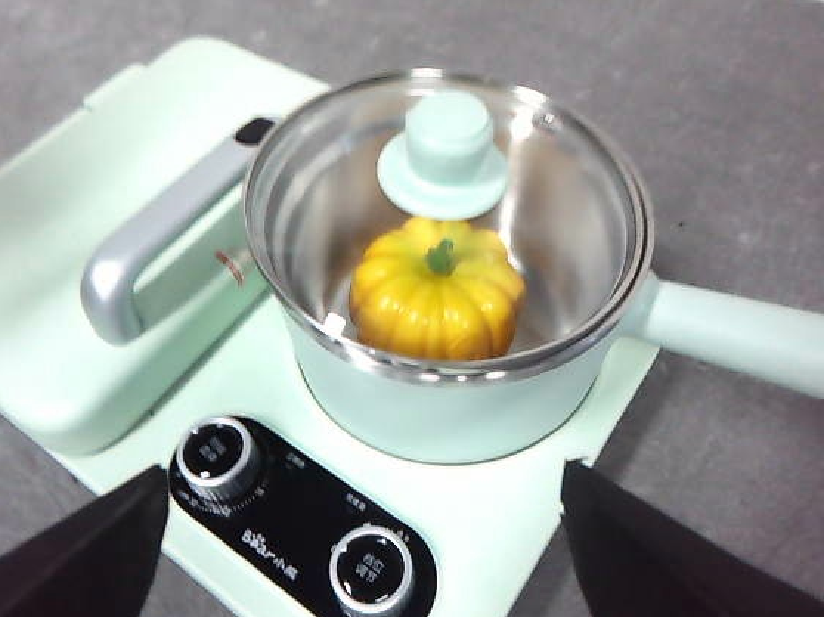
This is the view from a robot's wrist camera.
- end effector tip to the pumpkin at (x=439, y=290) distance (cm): 17.6
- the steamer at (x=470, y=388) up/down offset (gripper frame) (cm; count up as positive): -3.3
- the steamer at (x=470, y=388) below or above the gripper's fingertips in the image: above
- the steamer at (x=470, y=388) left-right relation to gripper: right
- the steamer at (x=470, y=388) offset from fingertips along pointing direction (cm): 10.5
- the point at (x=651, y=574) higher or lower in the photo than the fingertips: lower
